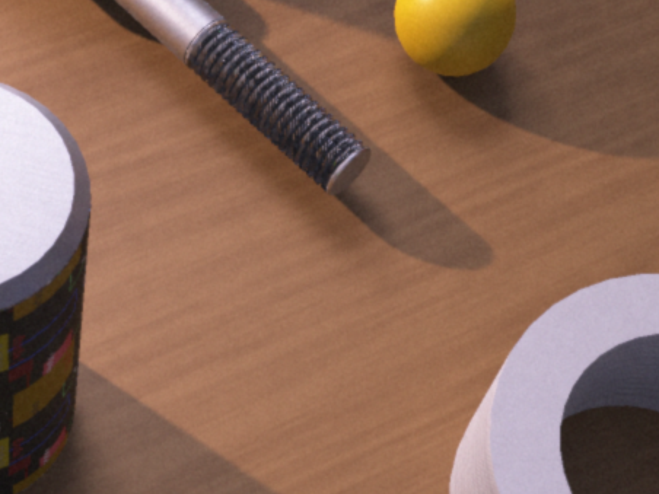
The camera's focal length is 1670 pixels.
estimated depth of the ball located at column 455, row 15: 53.4 cm
3D dist point column 277, row 70 to the ball located at column 455, row 15: 6.0 cm
camera proximity point column 35, row 402 vs the bolt located at column 201, row 38: point column 35, row 402
point column 185, row 232 depth estimate: 51.8 cm
camera depth of point column 3, row 70: 53.8 cm
viewer distance to point column 486, row 423: 45.3 cm
measured distance the bolt located at column 201, row 38 to point column 499, row 478: 17.7 cm
